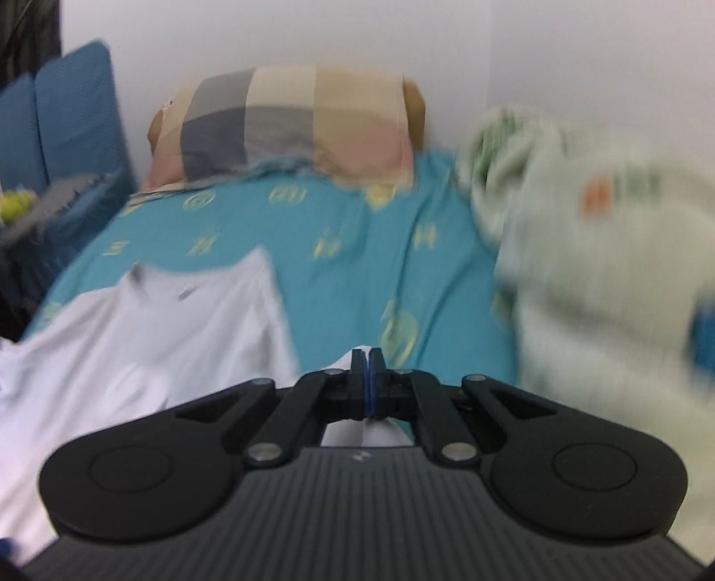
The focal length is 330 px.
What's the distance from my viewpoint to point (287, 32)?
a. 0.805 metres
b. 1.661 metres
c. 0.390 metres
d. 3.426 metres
a.

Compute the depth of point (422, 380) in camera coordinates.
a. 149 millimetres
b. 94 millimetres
b.

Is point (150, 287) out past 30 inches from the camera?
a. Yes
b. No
b.

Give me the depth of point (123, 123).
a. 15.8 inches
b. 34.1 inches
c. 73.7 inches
b.

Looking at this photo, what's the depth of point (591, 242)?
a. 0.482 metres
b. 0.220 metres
b.

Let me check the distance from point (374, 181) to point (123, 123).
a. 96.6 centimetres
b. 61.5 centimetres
a.

